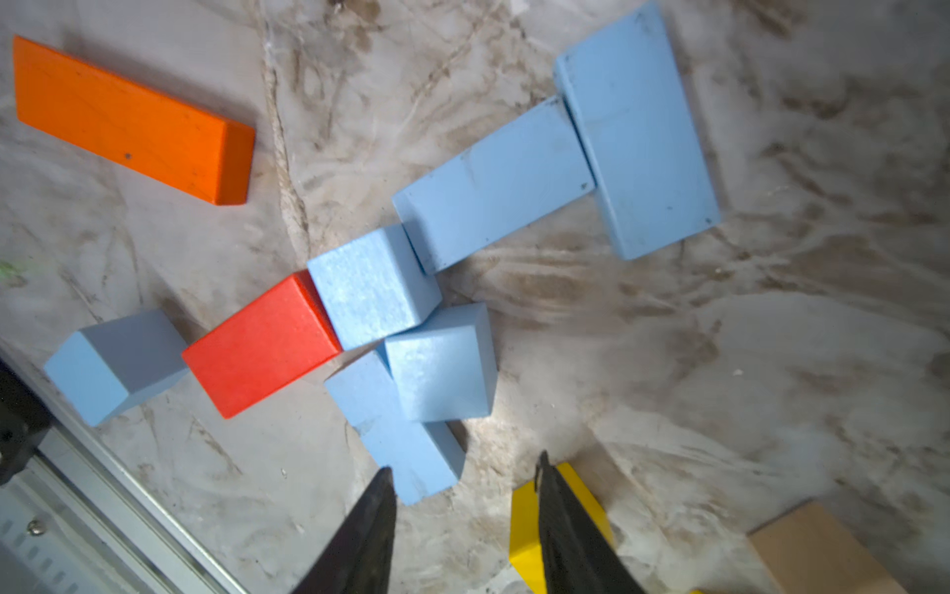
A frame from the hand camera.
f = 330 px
The left/right gap between the gripper fingers and the red block seen at (x=256, y=344) measures 7.4 centimetres to the left.
The side of the gripper that the blue building blocks seen at (x=369, y=288) is on is the left.
The red block seen at (x=256, y=344) is at a depth of 11.5 centimetres.
Projected onto the approach axis, the distance from the fingertips to the blue building blocks seen at (x=369, y=288) comes to 3.0 centimetres.
